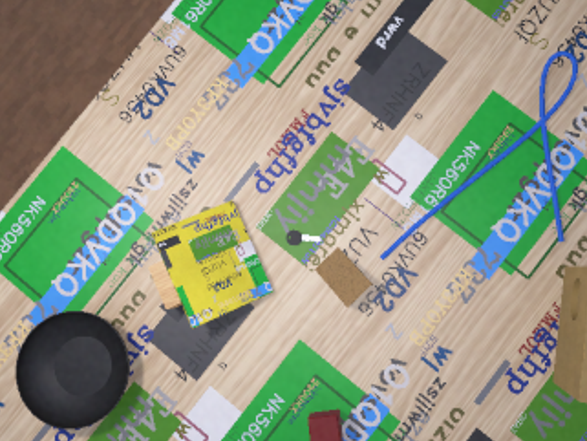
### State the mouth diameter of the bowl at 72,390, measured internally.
13.6 centimeters

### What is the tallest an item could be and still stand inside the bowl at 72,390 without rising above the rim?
3.3 centimeters

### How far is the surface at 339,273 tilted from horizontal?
25°

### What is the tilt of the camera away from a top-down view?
8°

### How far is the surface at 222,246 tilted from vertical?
68°

